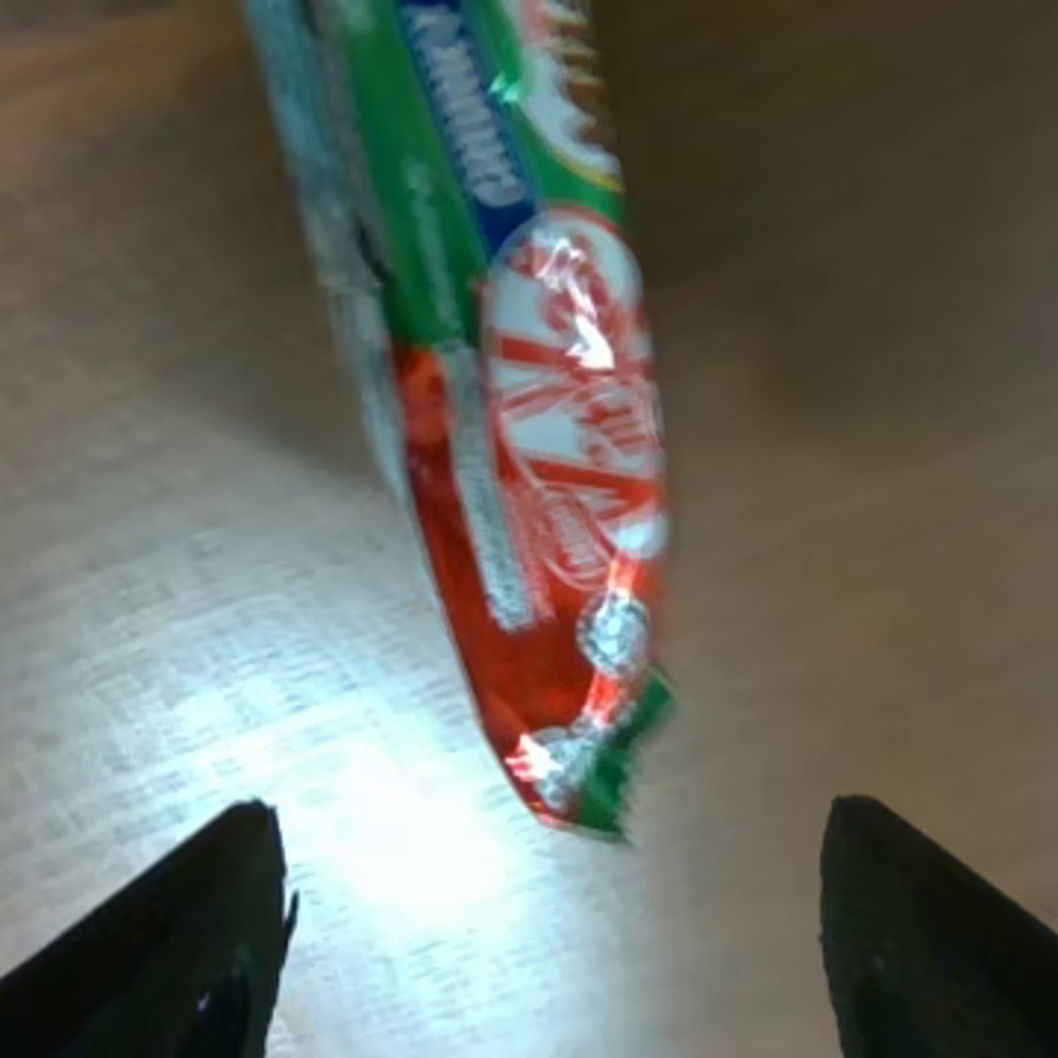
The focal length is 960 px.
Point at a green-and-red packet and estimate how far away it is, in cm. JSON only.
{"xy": [442, 119], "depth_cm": 9.5}
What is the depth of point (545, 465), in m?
0.11
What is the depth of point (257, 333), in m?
0.12
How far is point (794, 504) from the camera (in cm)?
13.8
